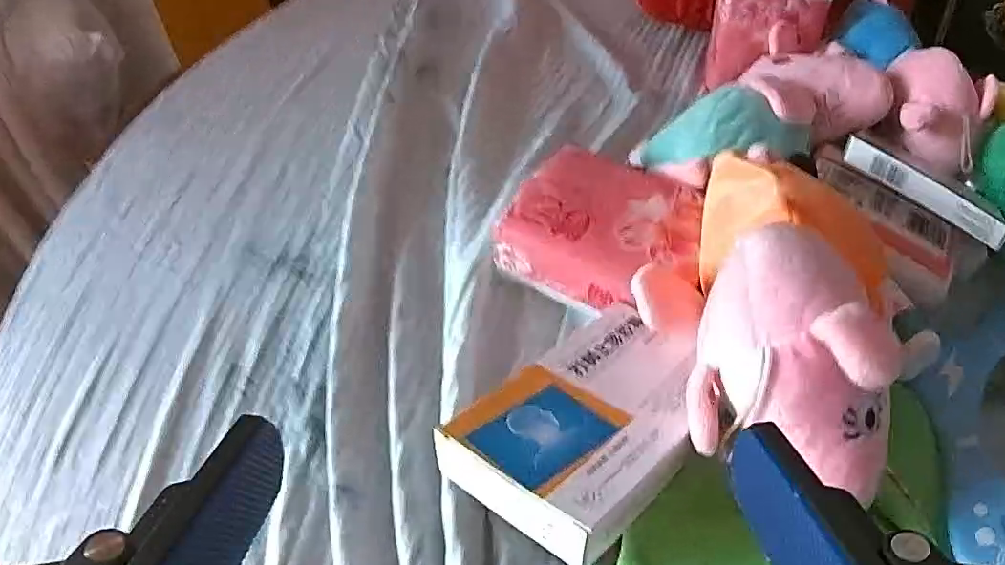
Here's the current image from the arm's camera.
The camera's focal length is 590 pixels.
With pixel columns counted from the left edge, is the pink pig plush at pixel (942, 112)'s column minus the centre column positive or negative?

Positive

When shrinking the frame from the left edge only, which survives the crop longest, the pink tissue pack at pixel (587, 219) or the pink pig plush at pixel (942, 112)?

The pink pig plush

